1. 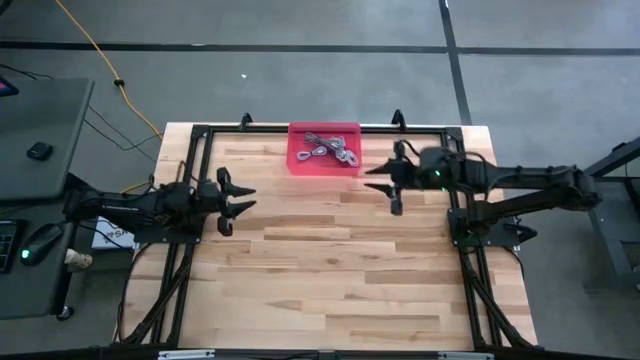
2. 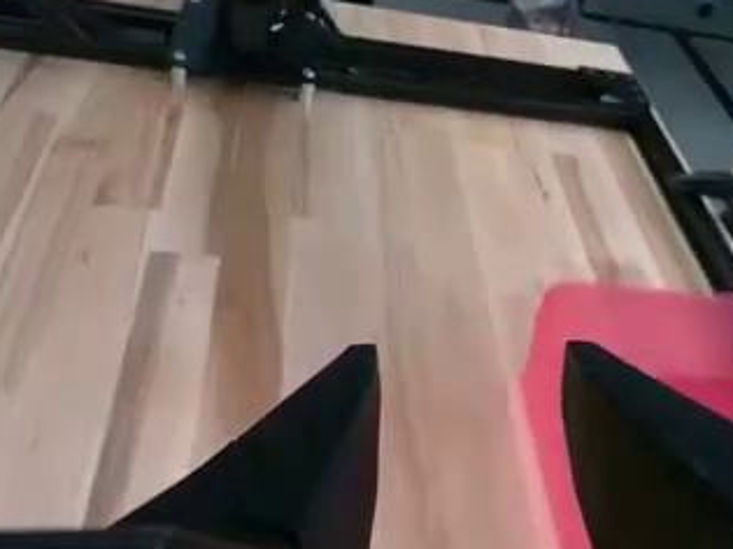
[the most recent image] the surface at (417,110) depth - 0.67m
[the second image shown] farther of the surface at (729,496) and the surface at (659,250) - the surface at (659,250)
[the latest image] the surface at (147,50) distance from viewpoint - 0.64m
